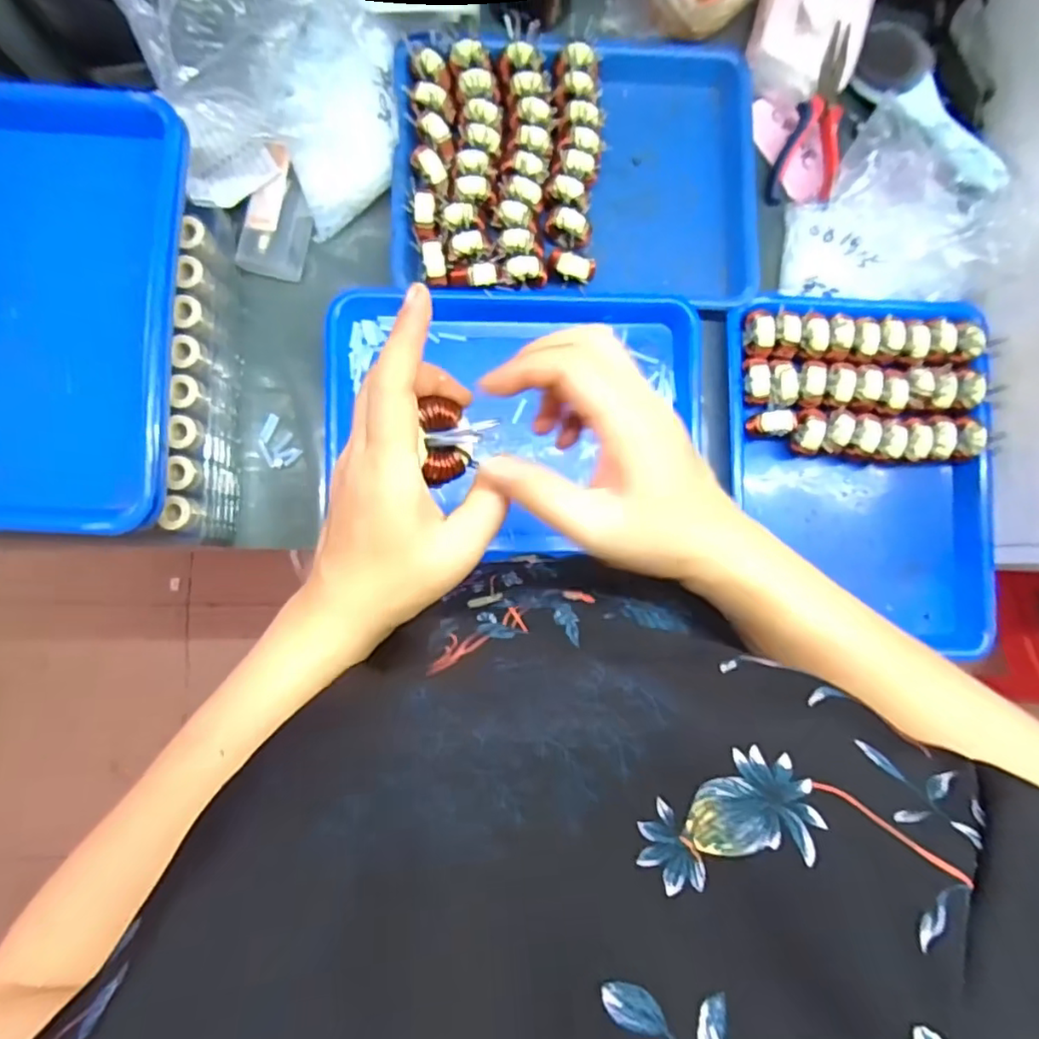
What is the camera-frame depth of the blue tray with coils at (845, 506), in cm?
57.3
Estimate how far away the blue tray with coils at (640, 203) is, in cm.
56.6
